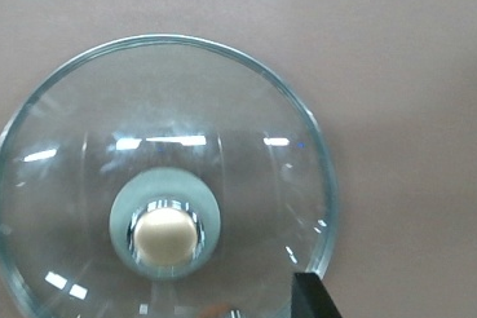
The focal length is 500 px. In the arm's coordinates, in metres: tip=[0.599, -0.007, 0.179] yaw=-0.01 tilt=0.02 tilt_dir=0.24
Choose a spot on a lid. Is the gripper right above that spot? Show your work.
Lid: pixel (160, 206)
Where the gripper would land: (155, 170)
Error right in the image ≈ 0.003 m
Error up in the image ≈ -0.018 m
Image right, in the arm's axes = (cos(yaw), sin(yaw)) = (cos(-0.01), sin(-0.01)) = (1.000, -0.010)
Image up, in the arm's axes = (-sin(yaw), cos(yaw)) = (0.010, 1.000)
Move = error right · image right + error up · image up = 0.003 · (1.000, -0.010) + (-0.018) · (0.010, 1.000) = (0.003, -0.018) m
New position = tip + move = (0.599, -0.007) + (0.003, -0.018) = (0.602, -0.025) m
Length of the move = √(0.003² + (-0.018)²) = 0.018 m
Lined up (within 0.02 m)? 0.018 < 0.02, so yes
